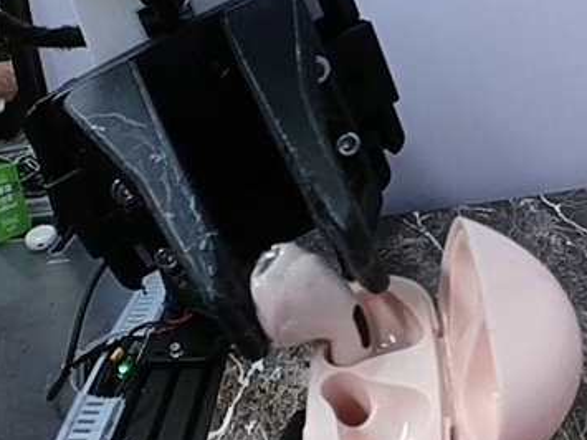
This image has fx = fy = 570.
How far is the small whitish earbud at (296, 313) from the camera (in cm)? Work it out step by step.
Real span ~ 1.5 cm
Opposite edges: (264, 330), (349, 288)
Span in pixels = sqrt((349 - 264)**2 + (330 - 288)**2) = 95 px
Distance from the camera = focal length * real span / span in pixels = 570 * 1.5 / 95 = 9.0 cm
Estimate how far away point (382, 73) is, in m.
0.178
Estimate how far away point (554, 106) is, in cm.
71.8
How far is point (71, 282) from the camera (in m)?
0.598
